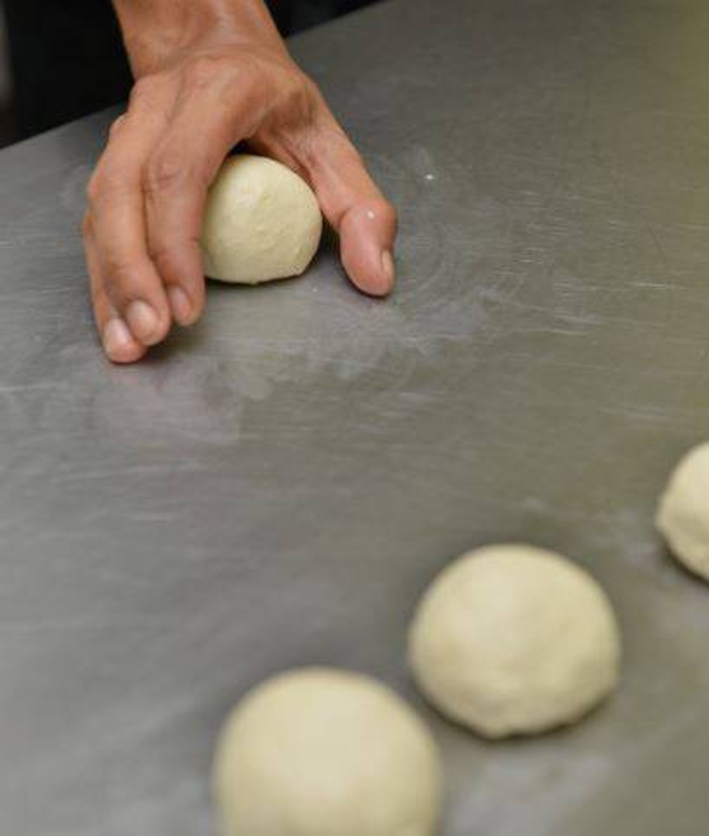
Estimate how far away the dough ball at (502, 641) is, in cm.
67.5
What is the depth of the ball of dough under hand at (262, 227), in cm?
83.0
